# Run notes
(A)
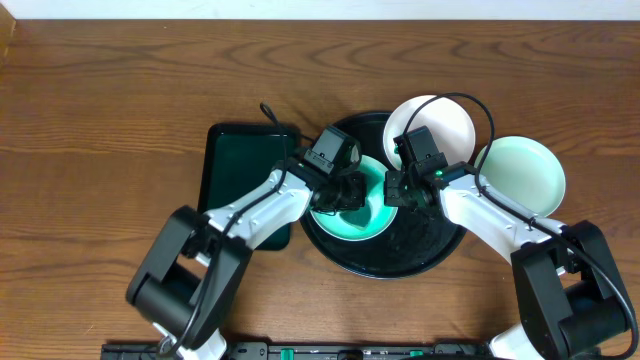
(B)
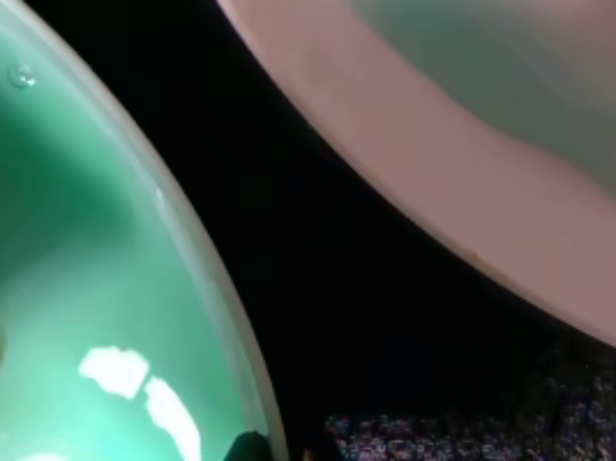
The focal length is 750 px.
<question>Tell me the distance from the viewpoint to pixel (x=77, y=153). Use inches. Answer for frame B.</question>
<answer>3.9 inches</answer>
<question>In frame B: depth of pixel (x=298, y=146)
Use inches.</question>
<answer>4.1 inches</answer>
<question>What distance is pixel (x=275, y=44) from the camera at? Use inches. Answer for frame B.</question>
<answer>3.4 inches</answer>
